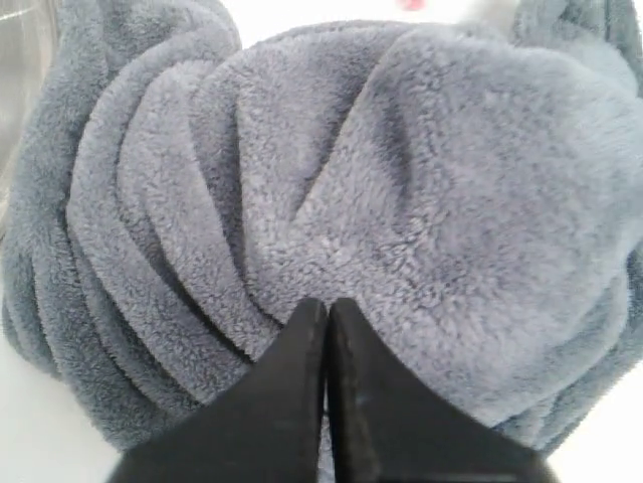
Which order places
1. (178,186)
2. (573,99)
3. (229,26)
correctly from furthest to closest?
(229,26) → (178,186) → (573,99)

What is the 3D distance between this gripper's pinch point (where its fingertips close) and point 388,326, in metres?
0.045

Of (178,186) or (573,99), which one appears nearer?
(573,99)

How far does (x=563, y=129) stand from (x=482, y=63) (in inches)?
1.24

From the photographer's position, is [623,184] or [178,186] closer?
[623,184]

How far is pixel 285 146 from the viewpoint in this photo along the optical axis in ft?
0.629

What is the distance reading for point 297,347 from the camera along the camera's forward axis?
3.54 inches

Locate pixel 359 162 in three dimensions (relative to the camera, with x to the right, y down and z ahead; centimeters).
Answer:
(1.3, -2.0, 17.1)

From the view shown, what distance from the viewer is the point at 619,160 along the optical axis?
156 mm

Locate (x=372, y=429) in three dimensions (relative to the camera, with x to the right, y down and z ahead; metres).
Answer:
(0.007, 0.026, 0.062)

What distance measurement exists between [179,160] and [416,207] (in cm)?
9.7

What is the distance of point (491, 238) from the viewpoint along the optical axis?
0.151 metres

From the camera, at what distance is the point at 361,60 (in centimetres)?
19.6

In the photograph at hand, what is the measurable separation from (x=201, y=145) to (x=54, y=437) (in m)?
0.175

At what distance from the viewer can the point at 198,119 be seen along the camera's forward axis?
205mm

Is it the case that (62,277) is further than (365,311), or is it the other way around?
(62,277)

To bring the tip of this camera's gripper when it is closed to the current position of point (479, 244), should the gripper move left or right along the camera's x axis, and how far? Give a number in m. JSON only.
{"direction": "right", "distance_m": 0.047}

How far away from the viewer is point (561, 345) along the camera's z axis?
6.88 inches

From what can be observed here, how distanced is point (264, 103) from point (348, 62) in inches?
1.45

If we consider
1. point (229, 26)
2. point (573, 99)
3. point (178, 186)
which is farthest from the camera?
point (229, 26)

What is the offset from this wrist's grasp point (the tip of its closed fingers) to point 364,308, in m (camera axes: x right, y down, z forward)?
(0.013, -0.005, 0.042)

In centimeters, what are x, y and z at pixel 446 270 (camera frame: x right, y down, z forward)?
(3.9, 1.6, 15.4)

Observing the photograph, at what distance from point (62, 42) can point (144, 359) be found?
0.502ft

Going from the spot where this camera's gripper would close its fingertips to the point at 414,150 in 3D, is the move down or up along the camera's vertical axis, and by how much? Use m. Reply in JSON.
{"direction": "up", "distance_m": 0.055}

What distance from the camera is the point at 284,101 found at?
19.9 centimetres

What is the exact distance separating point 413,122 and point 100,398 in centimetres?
17.6

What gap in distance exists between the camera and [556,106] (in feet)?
0.489
